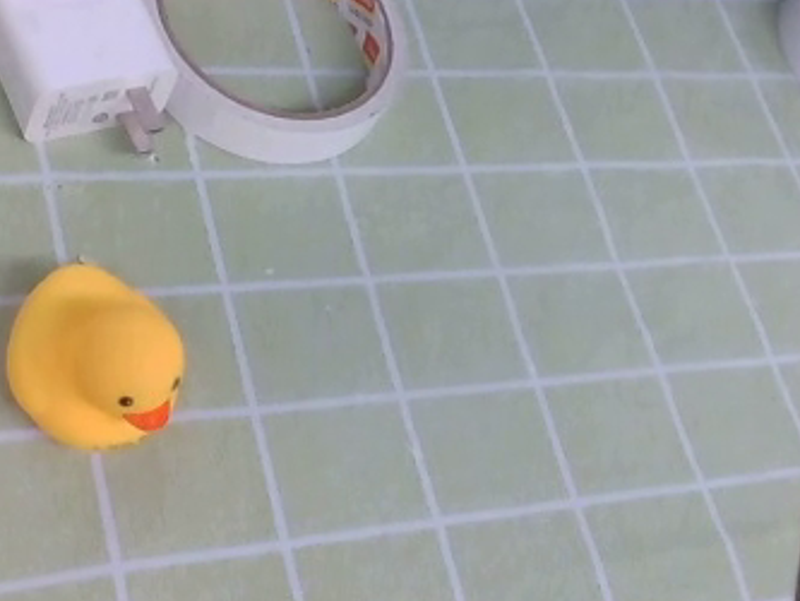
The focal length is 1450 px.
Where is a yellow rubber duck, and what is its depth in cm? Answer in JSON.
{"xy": [97, 356], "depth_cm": 37.1}
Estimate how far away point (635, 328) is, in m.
0.485
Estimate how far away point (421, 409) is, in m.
0.437
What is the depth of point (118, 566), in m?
0.377
